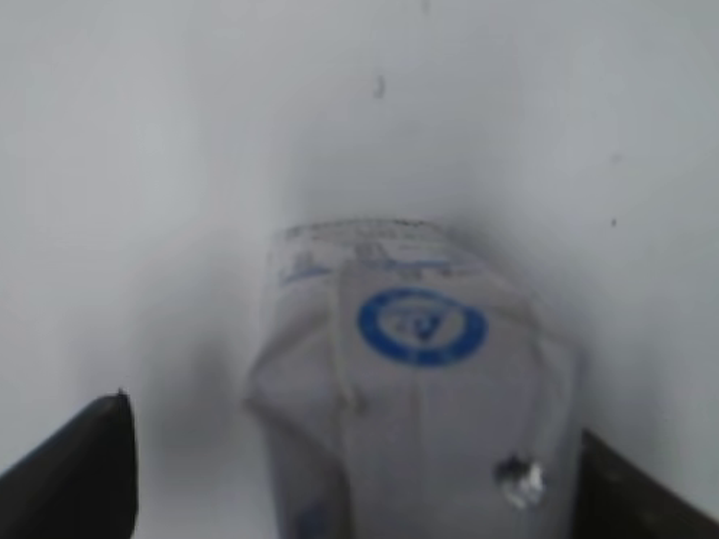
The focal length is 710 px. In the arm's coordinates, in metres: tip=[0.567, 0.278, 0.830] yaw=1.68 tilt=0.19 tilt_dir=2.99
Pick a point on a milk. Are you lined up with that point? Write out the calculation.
Milk: at (413, 415)
Going straight down, the gripper lands at: (320, 469)
Gap right in the image ~ 0.008 m
Gap up in the image ~ 0.025 m
Image right, in the arm's axes = (cos(yaw), sin(yaw)) = (cos(1.68), sin(1.68)) = (-0.109, 0.994)
Image up, in the arm's axes = (-sin(yaw), cos(yaw)) = (-0.994, -0.109)
Move = gap right * image right + gap up * image up = 0.008 * (-0.109, 0.994) + 0.025 * (-0.994, -0.109) = (-0.026, 0.005) m
Target = tip + move = (0.567, 0.278) + (-0.026, 0.005) = (0.541, 0.283) m
Distance to move = sqrt((-0.026)**2 + 0.005**2) = 0.026 m
Lined up (within 0.02 m)? 0.026 >= 0.02, so no
